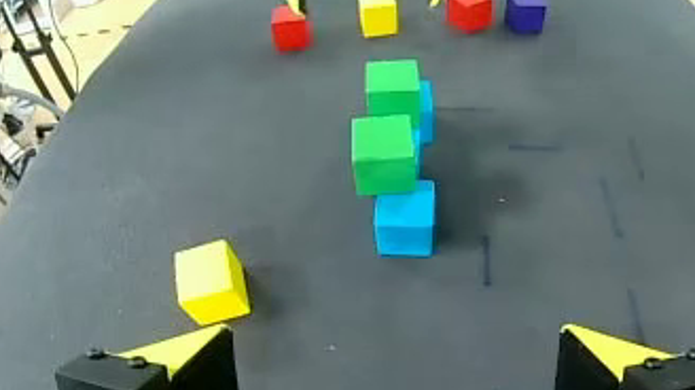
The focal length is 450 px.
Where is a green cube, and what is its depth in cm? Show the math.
Location: (382, 138)
Edge pixels: (381, 118), (386, 194)
Apparent span = √((386 − 381)² + (194 − 118)²) = 76 px
Actual span ≈ 3.9 cm
Depth = focal length × actual span ÷ apparent span = 450 × 3.9 ÷ 76 = 23.1 cm
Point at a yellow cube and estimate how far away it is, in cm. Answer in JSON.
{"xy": [212, 287], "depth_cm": 19.7}
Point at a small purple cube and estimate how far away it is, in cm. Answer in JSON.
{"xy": [528, 5], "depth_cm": 37.0}
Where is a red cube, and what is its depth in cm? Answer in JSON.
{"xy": [467, 5], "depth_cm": 36.8}
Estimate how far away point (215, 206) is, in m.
0.266
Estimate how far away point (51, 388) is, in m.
0.177
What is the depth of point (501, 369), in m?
0.201
